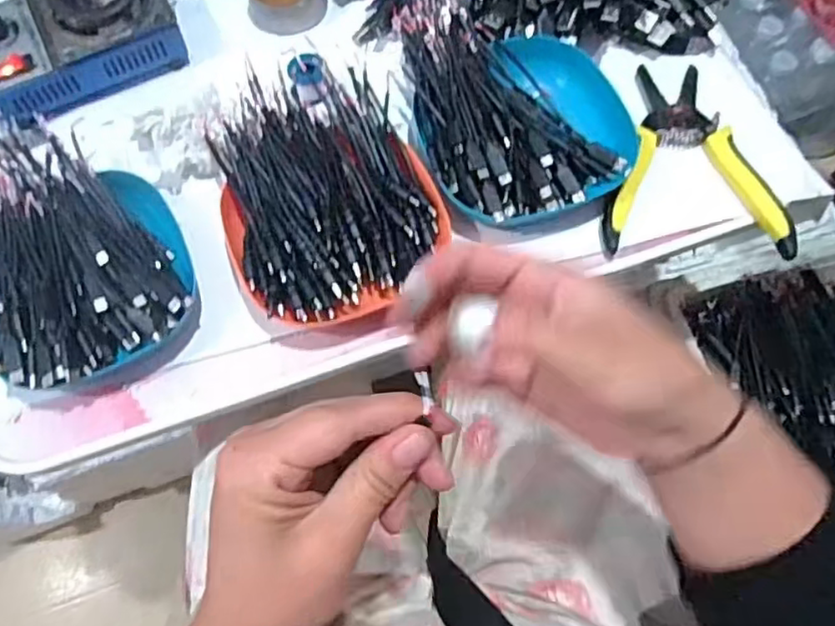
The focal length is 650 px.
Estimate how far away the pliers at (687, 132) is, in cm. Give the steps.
Edge pixels: (600, 228), (796, 228)
True size parallel to the image plane ≈ 13.7 cm
Size in the image = 796 − 600 = 196 px
Distance from the camera = focal length × true size / size in the image = 650 × 13.7 / 196 = 45.4 cm
